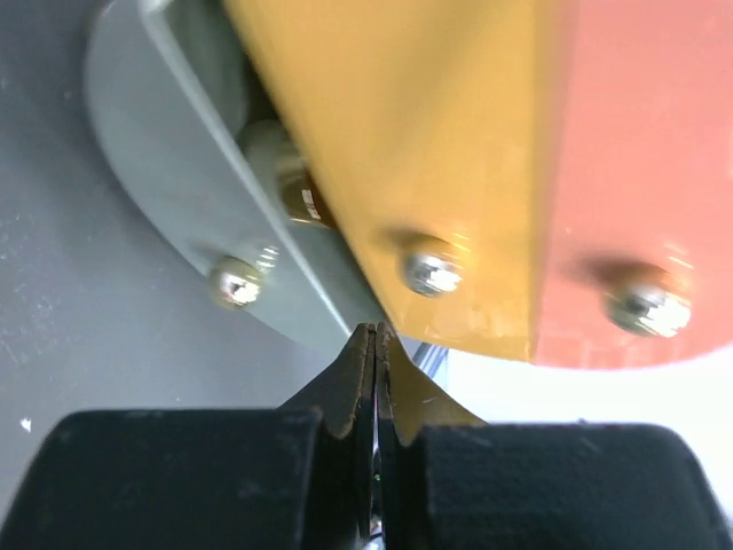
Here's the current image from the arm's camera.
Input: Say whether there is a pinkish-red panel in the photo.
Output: Yes, there is
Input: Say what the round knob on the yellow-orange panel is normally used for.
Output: Pulling it open
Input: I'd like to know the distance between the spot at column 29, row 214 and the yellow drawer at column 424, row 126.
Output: approx 0.151 metres
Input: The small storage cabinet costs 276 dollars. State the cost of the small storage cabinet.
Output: The small storage cabinet costs 276 dollars.
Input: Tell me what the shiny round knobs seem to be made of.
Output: Shiny metal
